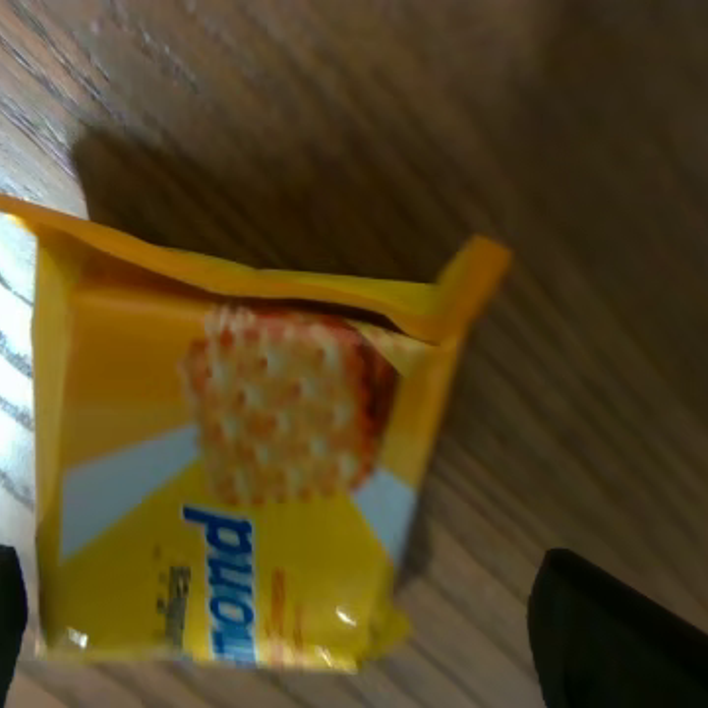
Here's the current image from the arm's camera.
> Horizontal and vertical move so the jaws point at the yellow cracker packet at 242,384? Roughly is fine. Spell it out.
left by two millimetres / up by thirty-six millimetres
